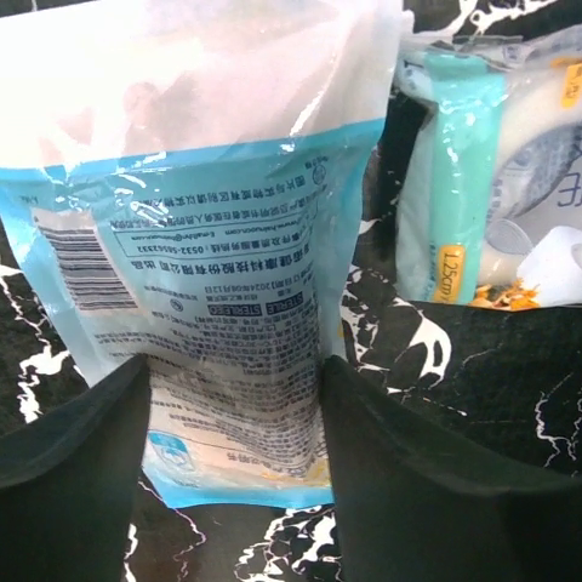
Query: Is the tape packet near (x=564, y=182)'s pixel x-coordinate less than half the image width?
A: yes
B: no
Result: B
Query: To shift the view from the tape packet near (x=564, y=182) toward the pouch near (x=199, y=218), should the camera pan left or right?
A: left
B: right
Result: A
